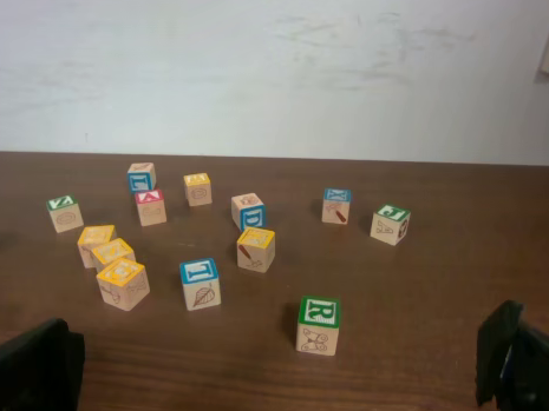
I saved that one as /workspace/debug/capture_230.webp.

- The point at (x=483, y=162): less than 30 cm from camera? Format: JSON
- {"estimate": false}
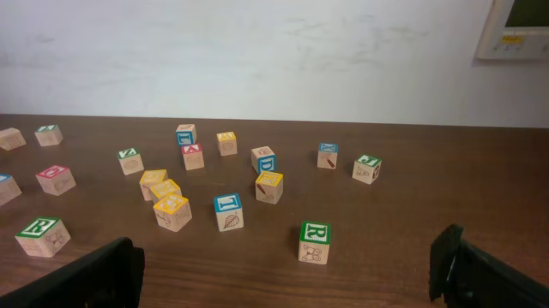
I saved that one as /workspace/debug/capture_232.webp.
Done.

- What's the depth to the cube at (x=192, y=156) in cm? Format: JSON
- {"estimate_cm": 45.4}
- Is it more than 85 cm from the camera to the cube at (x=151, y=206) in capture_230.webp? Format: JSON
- {"estimate": false}
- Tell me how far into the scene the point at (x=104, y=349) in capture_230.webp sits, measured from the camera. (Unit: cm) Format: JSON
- {"estimate_cm": 29.9}
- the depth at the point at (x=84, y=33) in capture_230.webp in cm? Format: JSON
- {"estimate_cm": 55.7}
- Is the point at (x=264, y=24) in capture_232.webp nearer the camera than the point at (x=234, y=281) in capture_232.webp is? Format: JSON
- {"estimate": false}
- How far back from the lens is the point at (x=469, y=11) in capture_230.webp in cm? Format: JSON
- {"estimate_cm": 54.0}
